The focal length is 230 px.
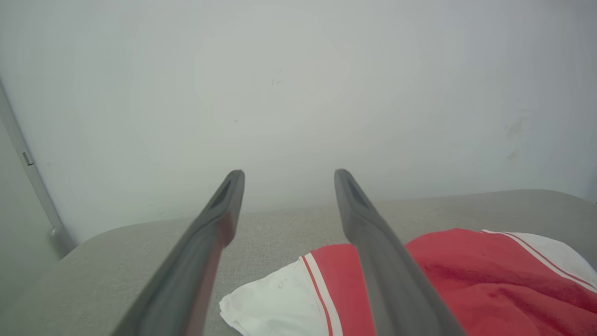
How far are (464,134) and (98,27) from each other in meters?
0.984

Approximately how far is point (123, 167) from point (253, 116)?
1.234 feet

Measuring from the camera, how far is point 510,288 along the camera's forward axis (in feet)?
0.726

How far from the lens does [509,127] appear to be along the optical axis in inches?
26.41

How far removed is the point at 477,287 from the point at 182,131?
0.633 metres

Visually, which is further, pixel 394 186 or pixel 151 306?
pixel 394 186

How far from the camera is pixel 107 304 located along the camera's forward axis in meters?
0.272

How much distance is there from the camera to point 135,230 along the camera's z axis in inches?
17.39

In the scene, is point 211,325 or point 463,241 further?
point 463,241

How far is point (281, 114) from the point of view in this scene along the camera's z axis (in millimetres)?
589

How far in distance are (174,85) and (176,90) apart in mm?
12

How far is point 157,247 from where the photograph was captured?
378mm

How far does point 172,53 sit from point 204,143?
8.75 inches

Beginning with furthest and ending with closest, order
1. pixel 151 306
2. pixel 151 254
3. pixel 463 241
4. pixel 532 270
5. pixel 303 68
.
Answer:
pixel 303 68
pixel 151 254
pixel 463 241
pixel 532 270
pixel 151 306

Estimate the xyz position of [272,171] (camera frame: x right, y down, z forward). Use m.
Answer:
(-0.069, 0.031, 0.641)

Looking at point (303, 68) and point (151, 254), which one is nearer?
point (151, 254)

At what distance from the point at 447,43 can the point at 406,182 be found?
0.395 meters

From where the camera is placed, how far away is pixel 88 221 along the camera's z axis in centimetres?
64.3

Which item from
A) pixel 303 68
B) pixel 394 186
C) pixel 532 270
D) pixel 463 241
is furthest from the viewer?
pixel 394 186

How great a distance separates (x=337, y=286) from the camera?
0.895 feet

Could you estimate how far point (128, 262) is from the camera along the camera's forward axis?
343 millimetres

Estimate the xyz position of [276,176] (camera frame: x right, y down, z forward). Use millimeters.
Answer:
(-59, 43, 646)

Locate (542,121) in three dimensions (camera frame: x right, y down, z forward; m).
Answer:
(0.775, -0.126, 0.675)
